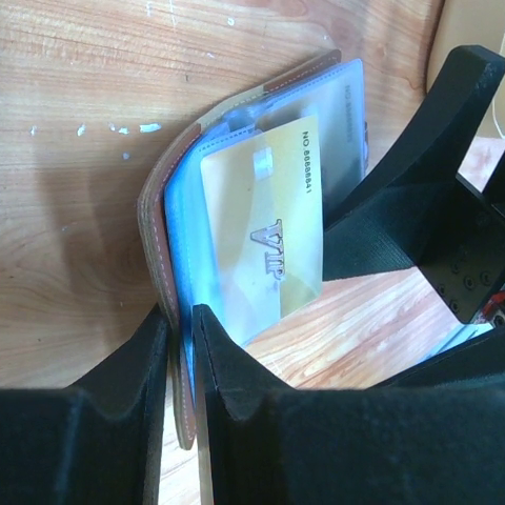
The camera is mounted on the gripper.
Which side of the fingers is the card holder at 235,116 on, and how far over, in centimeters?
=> right: 1.7
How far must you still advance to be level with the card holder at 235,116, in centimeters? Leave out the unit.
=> 6.0
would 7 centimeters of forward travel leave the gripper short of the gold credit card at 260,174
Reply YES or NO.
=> NO.
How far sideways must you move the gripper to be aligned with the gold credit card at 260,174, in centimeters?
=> right: 2.6
